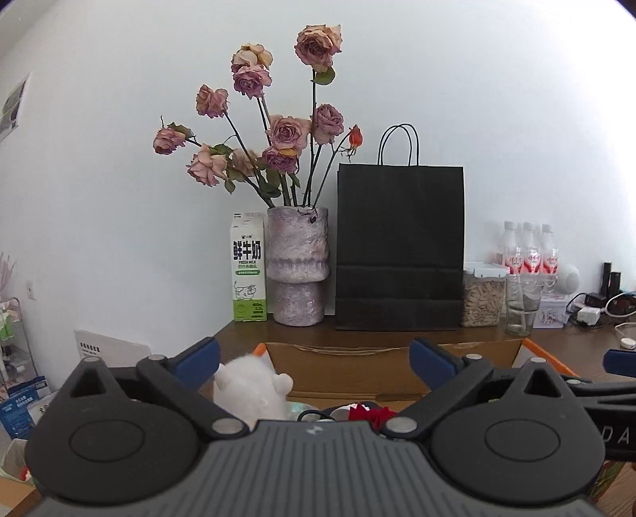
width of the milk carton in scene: 0.07 metres.
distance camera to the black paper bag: 0.55 metres.
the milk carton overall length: 0.23 metres.
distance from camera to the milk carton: 0.61 metres.
